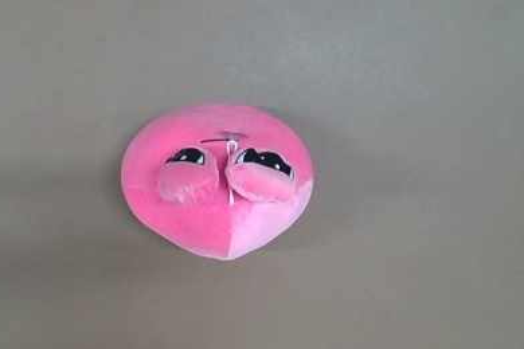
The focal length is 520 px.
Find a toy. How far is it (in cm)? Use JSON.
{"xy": [216, 177], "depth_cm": 41.2}
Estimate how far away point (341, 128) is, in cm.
58.1
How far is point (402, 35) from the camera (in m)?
0.56
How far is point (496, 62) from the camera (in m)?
0.56
